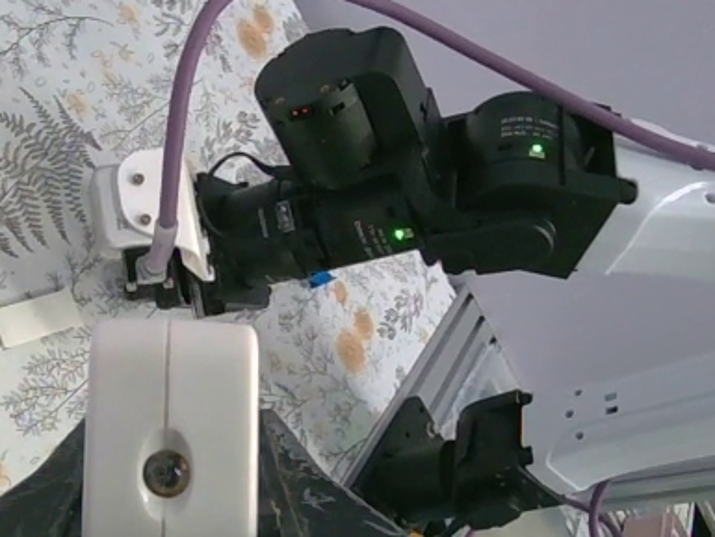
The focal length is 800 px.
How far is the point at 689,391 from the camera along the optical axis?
0.535 meters

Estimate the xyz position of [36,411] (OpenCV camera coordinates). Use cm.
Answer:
(-18.6, 8.3, 43.5)

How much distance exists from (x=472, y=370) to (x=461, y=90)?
29.3cm

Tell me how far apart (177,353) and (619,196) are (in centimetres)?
32.8

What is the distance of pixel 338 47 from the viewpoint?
0.381 m

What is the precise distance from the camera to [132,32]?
0.621 meters

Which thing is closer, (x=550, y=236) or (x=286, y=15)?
(x=550, y=236)

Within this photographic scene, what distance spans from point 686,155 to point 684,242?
0.041 m

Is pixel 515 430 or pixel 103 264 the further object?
pixel 515 430

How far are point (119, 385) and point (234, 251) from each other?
0.346 metres

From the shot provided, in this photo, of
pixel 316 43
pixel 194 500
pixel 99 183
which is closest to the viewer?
pixel 194 500

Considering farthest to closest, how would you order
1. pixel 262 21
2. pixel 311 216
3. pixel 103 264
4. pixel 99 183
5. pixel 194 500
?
1. pixel 262 21
2. pixel 103 264
3. pixel 311 216
4. pixel 99 183
5. pixel 194 500

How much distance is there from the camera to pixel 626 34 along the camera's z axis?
2.582ft

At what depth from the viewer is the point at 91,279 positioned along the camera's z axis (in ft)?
1.648

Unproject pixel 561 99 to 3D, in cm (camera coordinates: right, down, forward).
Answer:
(9.4, -8.0, 41.5)

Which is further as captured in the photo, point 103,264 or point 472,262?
point 103,264

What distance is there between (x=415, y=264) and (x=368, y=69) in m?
0.517

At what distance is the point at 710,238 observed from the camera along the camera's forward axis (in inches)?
15.94

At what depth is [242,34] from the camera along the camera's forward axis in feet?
2.452

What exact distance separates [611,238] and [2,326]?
0.325 m

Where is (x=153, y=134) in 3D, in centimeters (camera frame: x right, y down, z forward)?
(-15.7, -10.2, 60.1)

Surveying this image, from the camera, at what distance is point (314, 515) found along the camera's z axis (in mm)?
94

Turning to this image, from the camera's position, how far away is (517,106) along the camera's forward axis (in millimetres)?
412
